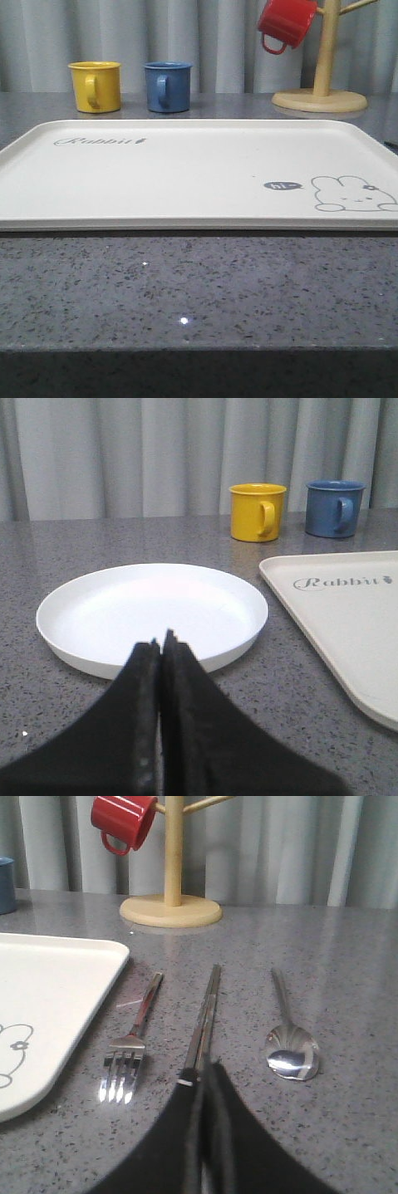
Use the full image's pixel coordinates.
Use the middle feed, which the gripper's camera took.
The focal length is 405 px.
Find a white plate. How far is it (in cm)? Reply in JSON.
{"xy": [146, 608], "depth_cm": 36.7}
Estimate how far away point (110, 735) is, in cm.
7.0
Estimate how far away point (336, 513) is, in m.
0.548
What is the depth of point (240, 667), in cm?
27.8
